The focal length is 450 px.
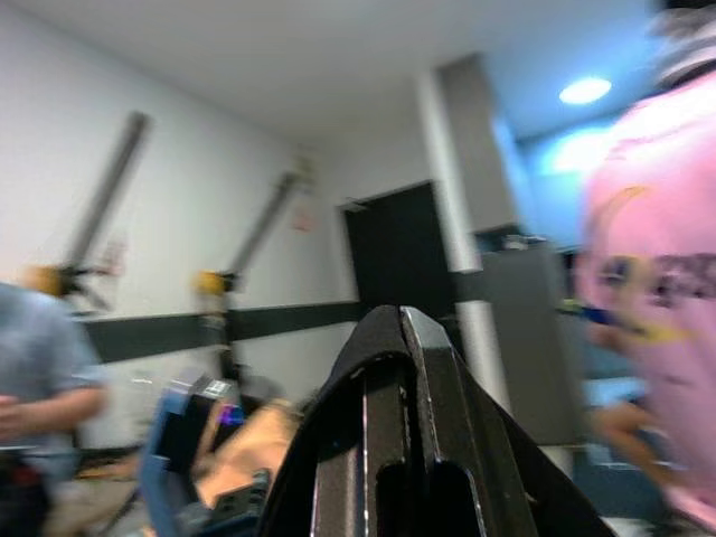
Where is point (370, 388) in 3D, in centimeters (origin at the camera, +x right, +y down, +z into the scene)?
(0.2, 2.0, 7.0)

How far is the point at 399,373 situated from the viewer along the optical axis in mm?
73

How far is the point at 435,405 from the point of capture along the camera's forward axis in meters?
0.067

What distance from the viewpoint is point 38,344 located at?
113.0 cm

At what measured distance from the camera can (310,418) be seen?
0.225ft

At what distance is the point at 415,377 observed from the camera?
74 mm

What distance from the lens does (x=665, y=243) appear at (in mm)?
593

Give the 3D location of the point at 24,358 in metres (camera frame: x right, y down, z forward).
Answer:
(-0.812, 0.237, 1.097)

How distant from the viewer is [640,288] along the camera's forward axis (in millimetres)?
627

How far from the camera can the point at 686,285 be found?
57.2 centimetres

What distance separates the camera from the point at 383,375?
7.3 cm

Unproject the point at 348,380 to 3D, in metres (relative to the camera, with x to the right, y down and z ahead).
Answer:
(-0.002, 0.019, 0.072)
